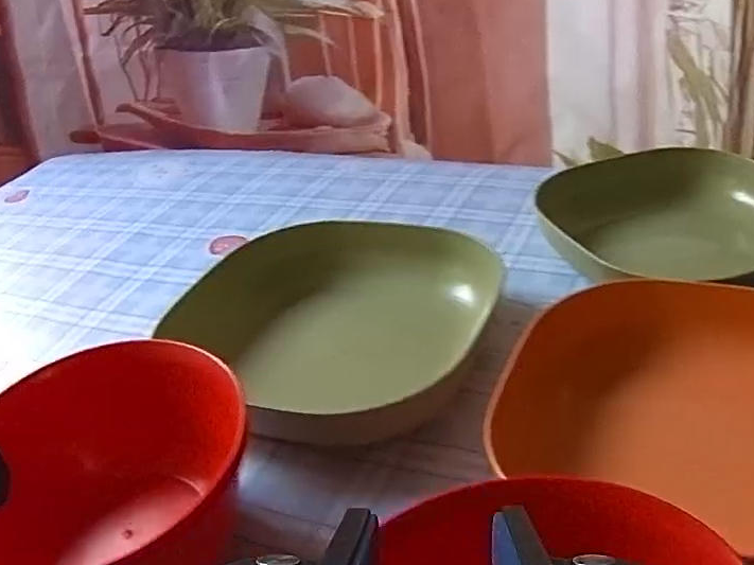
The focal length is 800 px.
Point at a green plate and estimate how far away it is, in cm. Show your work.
Location: (350, 328)
Edge pixels: (155, 332), (481, 332)
Span in the image = 481 − 155 = 326 px
True span ≈ 15.1 cm
Depth = focal length × true span / span in the image = 800 × 15.1 / 326 = 37.1 cm
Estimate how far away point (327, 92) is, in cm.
70.2
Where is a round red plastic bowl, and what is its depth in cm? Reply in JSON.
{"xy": [120, 442], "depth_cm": 30.5}
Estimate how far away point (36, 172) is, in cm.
67.2
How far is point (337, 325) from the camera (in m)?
0.39
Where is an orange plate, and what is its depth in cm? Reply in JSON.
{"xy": [744, 404], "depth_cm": 30.7}
